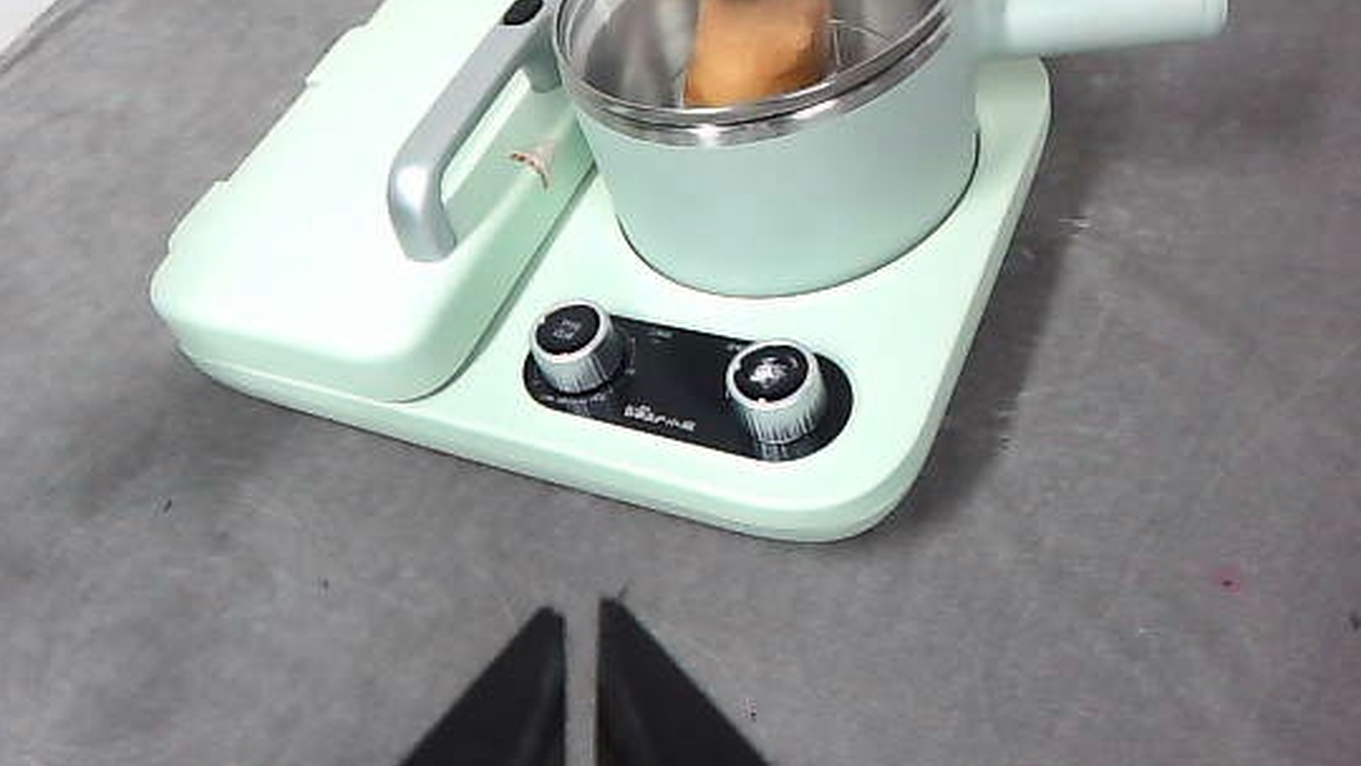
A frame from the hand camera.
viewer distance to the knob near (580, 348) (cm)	43.6
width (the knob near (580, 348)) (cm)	3.2
